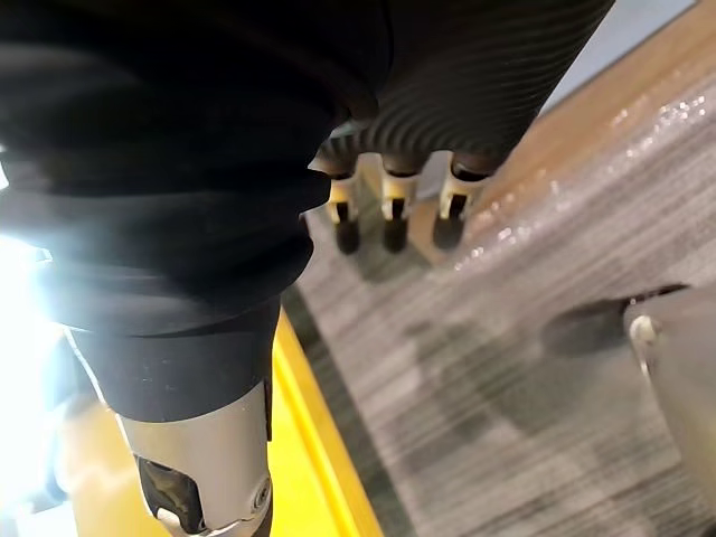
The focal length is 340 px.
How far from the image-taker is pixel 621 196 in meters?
0.470

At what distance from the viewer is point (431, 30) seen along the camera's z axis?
2.39 inches

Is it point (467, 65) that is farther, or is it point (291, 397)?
point (291, 397)

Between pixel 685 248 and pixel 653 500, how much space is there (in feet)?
1.037

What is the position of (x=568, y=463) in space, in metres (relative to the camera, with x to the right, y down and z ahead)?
(0.285, 0.233, 0.456)

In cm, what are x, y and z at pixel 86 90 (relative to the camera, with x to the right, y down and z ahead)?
(-2.9, -2.2, 3.7)

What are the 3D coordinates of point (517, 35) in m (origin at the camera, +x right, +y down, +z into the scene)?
(0.033, -0.052, 0.069)

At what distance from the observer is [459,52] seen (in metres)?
0.070

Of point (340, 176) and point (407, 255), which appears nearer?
point (340, 176)

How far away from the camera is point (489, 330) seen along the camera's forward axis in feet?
1.694

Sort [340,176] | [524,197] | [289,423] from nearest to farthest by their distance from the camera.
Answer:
[340,176]
[289,423]
[524,197]

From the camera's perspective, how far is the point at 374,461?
554 mm

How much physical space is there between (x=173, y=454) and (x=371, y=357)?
532 mm

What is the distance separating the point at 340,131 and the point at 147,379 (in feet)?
0.204

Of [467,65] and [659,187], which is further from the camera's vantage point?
[659,187]

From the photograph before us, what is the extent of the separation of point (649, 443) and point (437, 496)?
0.283 metres

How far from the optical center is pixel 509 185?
1.624 feet

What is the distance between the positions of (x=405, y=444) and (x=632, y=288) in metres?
0.388

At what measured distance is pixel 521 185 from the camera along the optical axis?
1.654 feet

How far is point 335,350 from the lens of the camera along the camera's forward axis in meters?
0.610

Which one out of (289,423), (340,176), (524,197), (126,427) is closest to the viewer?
(126,427)

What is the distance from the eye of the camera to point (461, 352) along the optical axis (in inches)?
20.78
